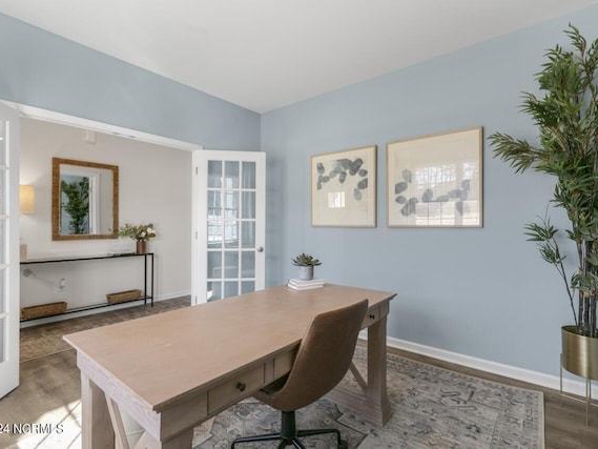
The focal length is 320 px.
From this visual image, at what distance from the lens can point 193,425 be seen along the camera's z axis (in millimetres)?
947

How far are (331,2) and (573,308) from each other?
254cm

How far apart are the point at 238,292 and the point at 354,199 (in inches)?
68.0

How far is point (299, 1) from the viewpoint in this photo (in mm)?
2106

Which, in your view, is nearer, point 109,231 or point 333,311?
point 333,311

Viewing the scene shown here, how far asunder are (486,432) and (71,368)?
3.08 metres

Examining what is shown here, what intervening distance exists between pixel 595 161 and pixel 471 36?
1308 millimetres

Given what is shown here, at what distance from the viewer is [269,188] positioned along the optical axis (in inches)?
162

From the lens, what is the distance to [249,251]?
371cm

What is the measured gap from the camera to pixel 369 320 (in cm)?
174

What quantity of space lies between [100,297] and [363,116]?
4.13 meters

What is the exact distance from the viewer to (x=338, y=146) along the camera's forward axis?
3.42 meters

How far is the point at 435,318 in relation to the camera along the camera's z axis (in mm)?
2765

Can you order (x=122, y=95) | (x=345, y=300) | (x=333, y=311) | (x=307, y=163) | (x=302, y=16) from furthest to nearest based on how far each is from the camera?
(x=307, y=163), (x=122, y=95), (x=302, y=16), (x=345, y=300), (x=333, y=311)

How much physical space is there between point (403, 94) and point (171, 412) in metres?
3.02

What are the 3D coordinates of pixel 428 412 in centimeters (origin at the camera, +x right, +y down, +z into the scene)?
(81, 117, 196)

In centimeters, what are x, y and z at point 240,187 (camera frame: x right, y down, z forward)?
(-68, -43, 371)

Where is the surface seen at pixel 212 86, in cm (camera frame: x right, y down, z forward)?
(-92, -148, 344)

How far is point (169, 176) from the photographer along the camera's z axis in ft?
16.8

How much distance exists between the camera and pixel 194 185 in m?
3.62

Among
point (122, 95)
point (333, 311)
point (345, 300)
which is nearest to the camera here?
point (333, 311)

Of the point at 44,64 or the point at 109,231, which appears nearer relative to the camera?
the point at 44,64

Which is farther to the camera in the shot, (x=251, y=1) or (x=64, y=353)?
(x=64, y=353)
